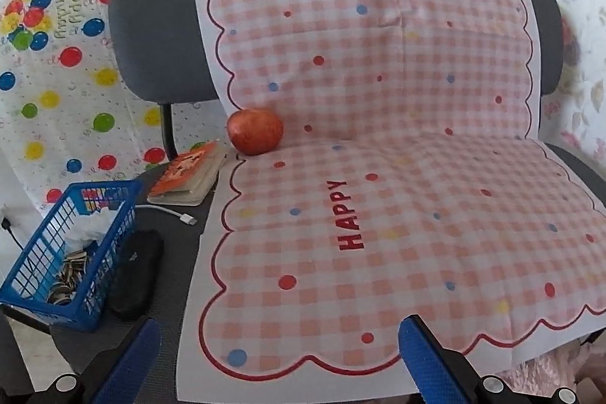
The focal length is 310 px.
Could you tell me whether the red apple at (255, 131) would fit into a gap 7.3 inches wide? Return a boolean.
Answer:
true
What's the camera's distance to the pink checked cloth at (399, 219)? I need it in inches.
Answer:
11.2
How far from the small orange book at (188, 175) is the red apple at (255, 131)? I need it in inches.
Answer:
4.6
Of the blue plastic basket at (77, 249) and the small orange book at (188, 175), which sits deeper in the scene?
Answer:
small orange book
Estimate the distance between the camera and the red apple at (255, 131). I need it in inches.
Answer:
15.9
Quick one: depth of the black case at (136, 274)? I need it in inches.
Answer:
10.1
